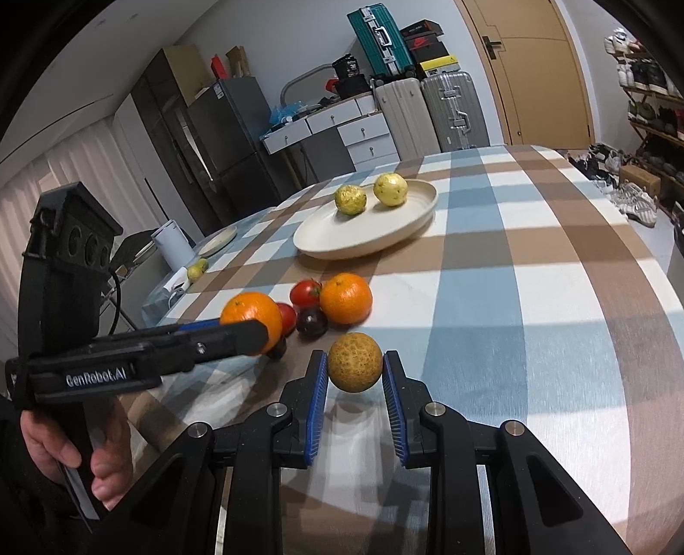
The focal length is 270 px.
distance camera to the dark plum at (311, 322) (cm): 20
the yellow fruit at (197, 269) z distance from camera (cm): 80
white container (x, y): (173, 249)
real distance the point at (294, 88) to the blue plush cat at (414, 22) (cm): not in the image
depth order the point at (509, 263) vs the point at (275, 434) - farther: point at (509, 263)
